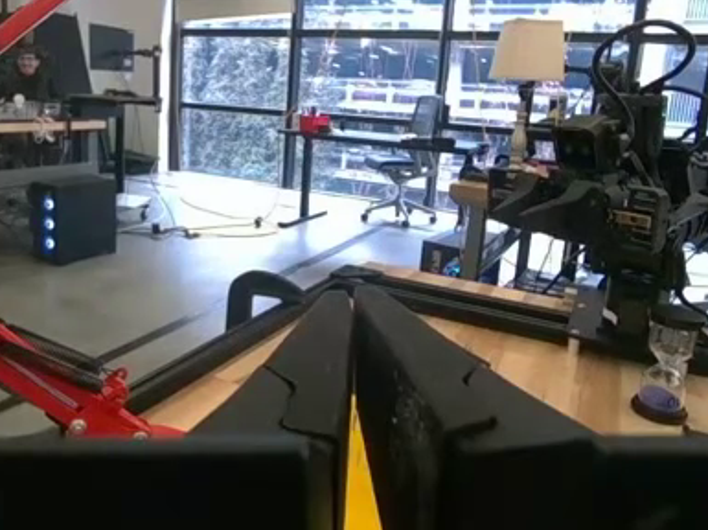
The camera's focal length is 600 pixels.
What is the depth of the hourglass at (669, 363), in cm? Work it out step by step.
Actual size ≈ 10.6 cm
Edges: (656, 420), (682, 309)
Size in the image = √((682 - 656)² + (420 - 309)²) = 114 px
Depth = focal length · actual size / size in the image = 600 · 10.6 / 114 = 55.8 cm
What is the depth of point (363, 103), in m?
4.800
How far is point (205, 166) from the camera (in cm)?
555.0
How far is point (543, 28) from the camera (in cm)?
205.9
